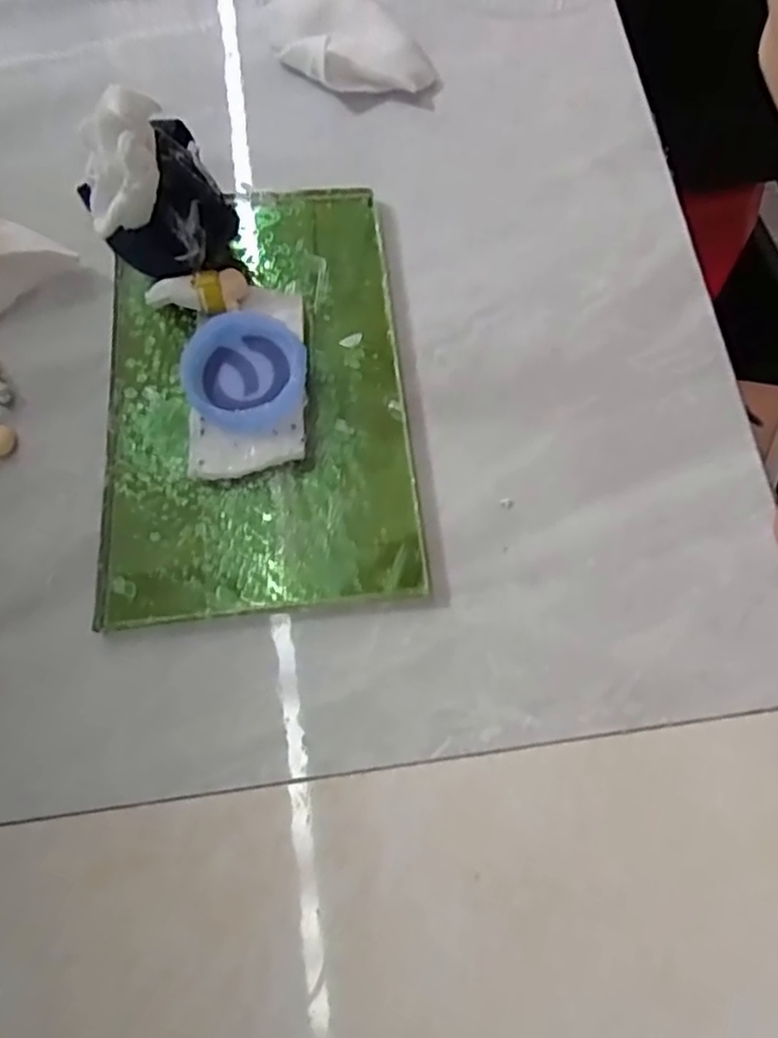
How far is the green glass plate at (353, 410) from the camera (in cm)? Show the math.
Edge pixels: (259, 194), (259, 613)
Real span: about 9.6 cm
Span in the image = 613 - 194 = 419 px
Focal length: about 660 px
Distance from the camera = focal length * real span / span in the image = 660 * 9.6 / 419 = 15.1 cm
